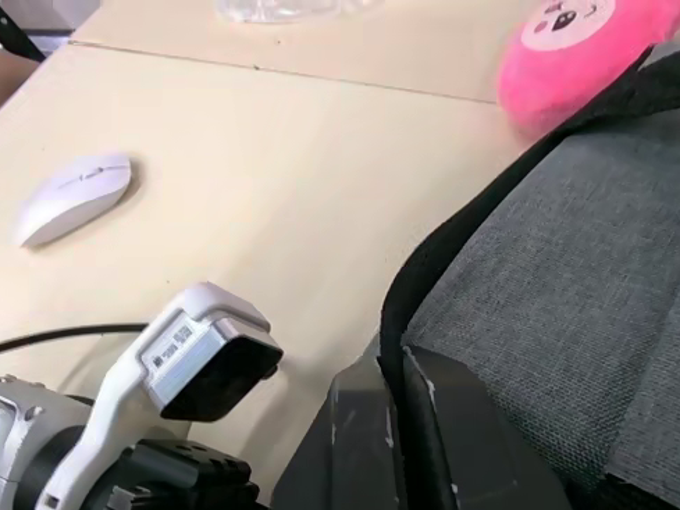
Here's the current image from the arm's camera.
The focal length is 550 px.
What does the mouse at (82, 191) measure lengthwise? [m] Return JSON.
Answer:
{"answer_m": 0.107}
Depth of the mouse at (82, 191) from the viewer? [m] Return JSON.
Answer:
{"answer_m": 0.408}
